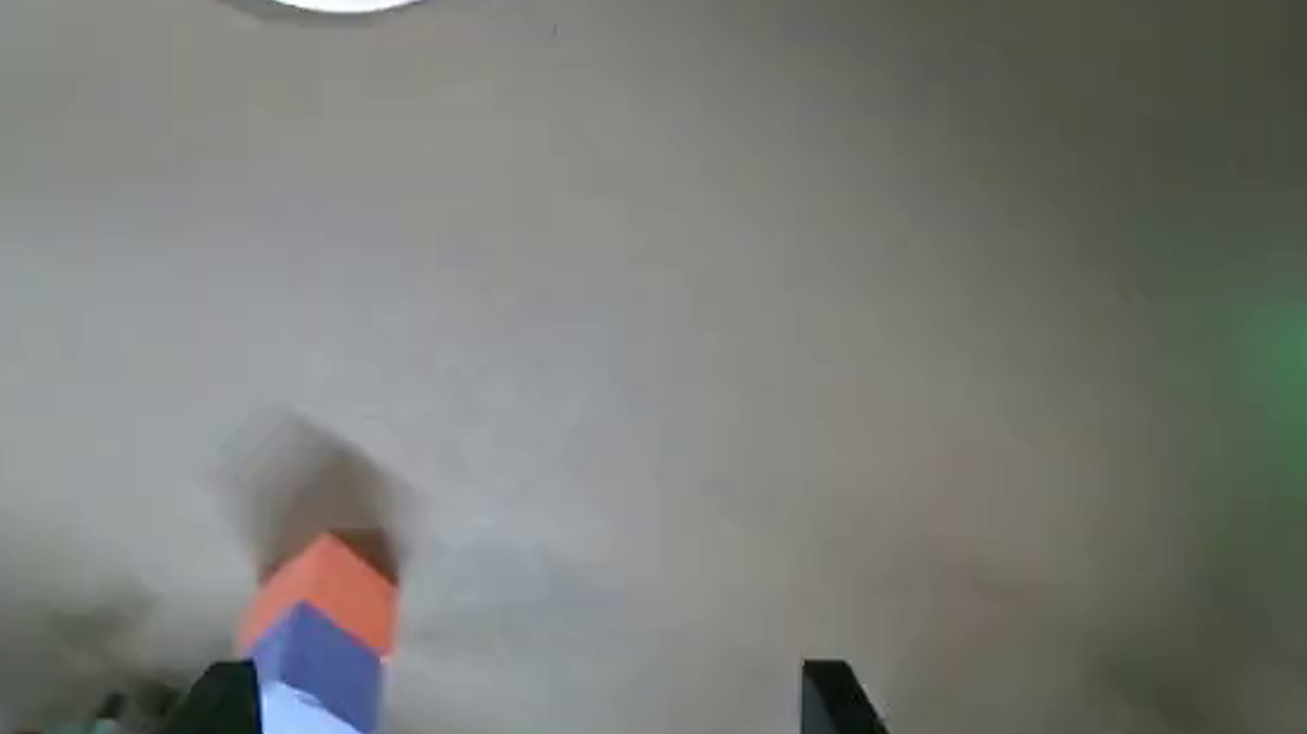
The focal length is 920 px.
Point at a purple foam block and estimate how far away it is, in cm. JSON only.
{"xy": [317, 673], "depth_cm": 44.6}
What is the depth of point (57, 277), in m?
0.453
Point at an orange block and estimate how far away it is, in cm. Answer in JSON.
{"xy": [329, 574], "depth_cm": 50.2}
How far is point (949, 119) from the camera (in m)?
0.477
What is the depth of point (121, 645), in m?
0.537
